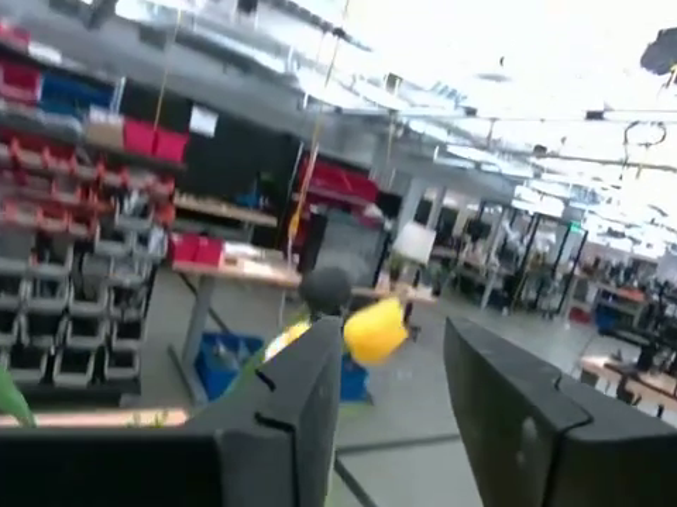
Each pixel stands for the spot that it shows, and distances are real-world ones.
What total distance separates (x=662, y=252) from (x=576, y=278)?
0.899 meters

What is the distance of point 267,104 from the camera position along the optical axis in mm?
5018

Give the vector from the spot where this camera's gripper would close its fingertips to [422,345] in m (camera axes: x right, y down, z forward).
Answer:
(0.838, 0.916, 4.489)

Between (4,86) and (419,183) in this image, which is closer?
(4,86)

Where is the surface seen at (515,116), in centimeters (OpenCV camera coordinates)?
(186.2, -144.7, 475.3)

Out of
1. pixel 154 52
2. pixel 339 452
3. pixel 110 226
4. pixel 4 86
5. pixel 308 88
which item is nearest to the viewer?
pixel 110 226

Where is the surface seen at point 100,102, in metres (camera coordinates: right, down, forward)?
(-2.034, -1.298, 3.914)

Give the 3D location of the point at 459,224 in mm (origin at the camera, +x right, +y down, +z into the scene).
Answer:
(1472, -353, 5542)

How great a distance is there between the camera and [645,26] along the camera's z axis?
3337 millimetres

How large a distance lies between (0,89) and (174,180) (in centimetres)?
246.5

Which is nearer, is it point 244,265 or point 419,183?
point 244,265

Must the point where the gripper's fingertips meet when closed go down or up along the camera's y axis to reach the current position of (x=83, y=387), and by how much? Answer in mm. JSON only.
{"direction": "down", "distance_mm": 605}

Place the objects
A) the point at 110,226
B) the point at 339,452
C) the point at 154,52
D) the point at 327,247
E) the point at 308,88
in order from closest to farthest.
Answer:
the point at 110,226, the point at 339,452, the point at 327,247, the point at 154,52, the point at 308,88

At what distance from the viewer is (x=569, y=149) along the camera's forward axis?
4.922m

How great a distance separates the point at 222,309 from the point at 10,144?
2202 mm

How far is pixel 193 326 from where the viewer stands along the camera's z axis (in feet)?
9.106

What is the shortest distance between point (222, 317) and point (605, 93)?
4.068 m

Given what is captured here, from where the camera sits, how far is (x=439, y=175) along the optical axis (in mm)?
5535

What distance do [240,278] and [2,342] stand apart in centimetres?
104.6

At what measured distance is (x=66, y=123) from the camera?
1915 mm

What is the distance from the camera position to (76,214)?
1987 millimetres

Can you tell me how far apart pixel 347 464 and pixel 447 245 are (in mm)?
3747

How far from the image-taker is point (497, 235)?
5.423 meters

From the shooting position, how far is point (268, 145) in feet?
16.435

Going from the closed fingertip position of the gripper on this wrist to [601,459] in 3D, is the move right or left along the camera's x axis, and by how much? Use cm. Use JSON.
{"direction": "right", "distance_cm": 1.7}

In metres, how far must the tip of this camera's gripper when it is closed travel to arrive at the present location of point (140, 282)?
2.255

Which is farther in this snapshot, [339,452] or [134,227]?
[339,452]
